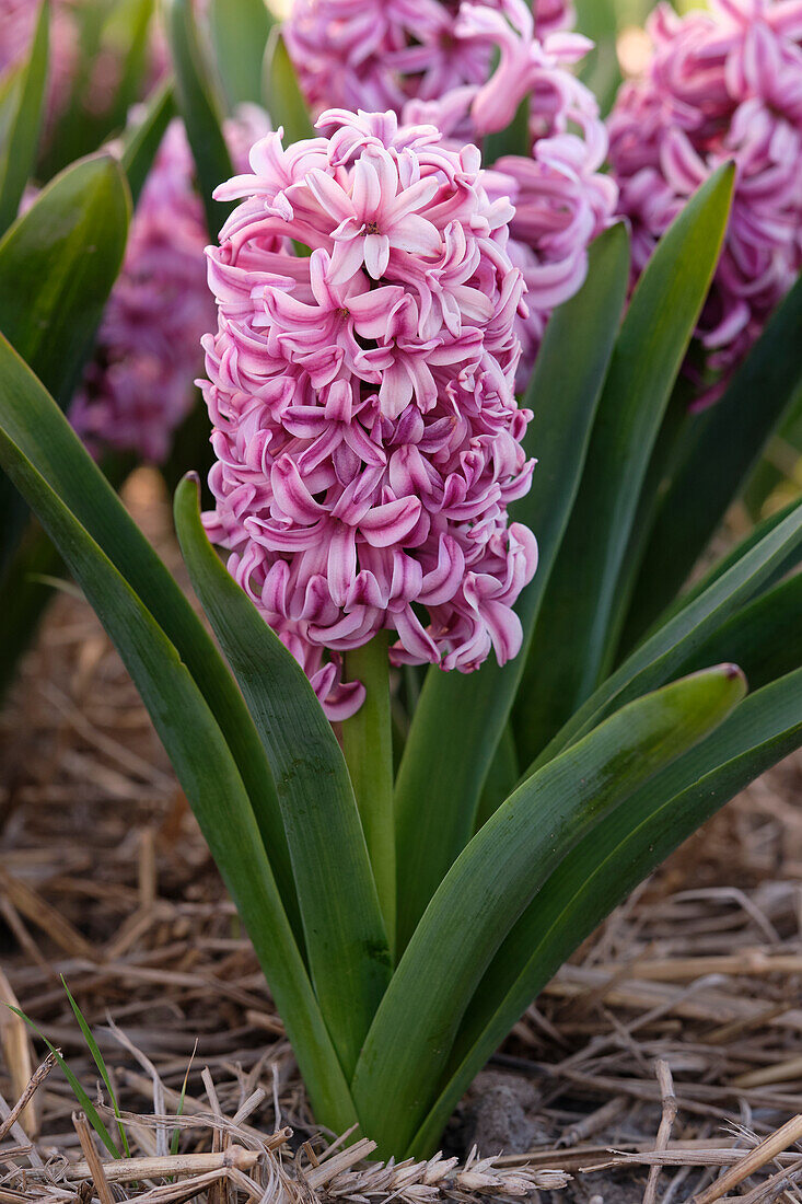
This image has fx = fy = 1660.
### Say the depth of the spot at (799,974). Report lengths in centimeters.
I'd say 44.1 cm.

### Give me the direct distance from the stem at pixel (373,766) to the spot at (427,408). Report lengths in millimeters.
It comes to 79 mm.

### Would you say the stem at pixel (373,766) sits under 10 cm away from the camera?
No.

